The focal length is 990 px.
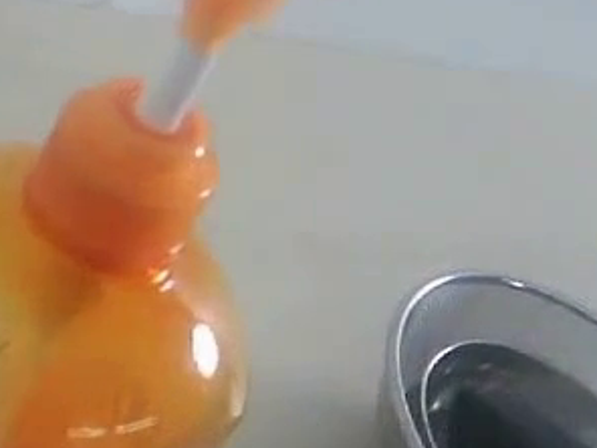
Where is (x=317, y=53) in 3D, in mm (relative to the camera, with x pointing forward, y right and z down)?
(826, 15, -141)

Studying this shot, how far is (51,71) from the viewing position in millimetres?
632

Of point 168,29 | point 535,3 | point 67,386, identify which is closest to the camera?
point 67,386

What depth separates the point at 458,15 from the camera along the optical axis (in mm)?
863

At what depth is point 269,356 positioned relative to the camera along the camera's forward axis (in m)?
0.536

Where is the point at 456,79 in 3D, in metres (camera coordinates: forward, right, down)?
(0.910, 0.140, -0.129)

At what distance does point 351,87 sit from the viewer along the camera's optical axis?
810 millimetres

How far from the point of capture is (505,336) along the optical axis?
0.560 metres

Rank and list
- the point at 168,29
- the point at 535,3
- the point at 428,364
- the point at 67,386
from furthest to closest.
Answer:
the point at 535,3 > the point at 168,29 > the point at 428,364 > the point at 67,386

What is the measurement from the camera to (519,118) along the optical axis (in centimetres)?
91.4

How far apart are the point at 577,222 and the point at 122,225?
0.670 m

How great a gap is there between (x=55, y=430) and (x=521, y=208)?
0.636 m

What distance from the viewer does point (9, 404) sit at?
187 millimetres

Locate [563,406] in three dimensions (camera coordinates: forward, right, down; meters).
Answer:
(0.531, 0.134, 0.093)

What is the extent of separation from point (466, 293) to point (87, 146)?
39.2 cm

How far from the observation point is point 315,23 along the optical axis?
0.807m

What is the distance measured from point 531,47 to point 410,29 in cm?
13.7

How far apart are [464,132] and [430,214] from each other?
0.149 meters

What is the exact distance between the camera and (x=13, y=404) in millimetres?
187

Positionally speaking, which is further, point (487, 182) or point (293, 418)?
point (487, 182)

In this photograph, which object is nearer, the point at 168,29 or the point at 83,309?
the point at 83,309

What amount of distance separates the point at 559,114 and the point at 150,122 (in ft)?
2.672

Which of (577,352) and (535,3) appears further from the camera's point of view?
(535,3)
